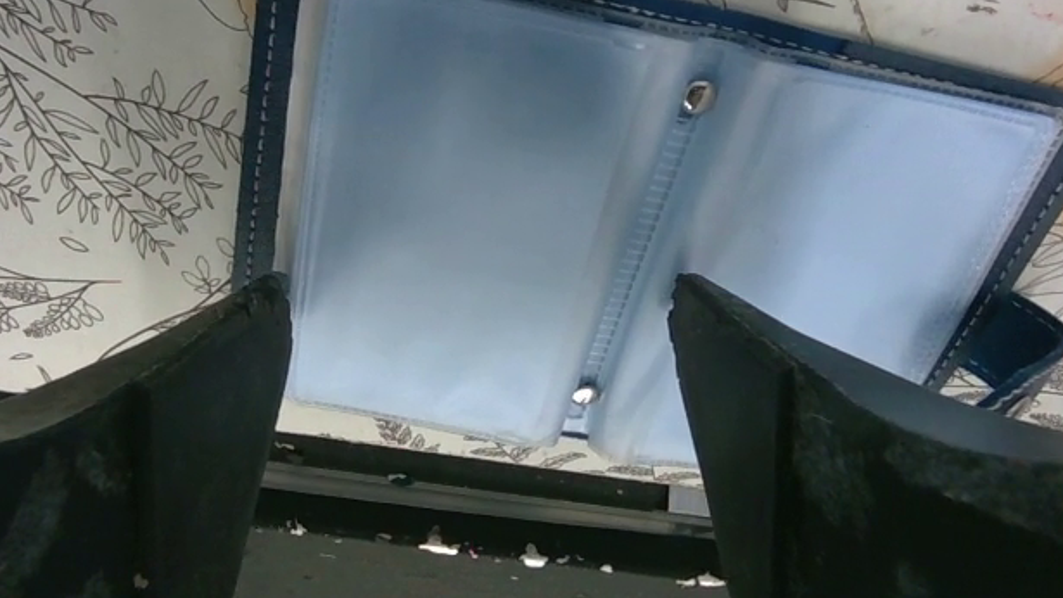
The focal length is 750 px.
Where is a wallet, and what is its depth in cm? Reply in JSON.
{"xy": [545, 137], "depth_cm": 13.4}
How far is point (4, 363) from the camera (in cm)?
17.1
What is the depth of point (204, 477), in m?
0.105
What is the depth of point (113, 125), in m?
0.142
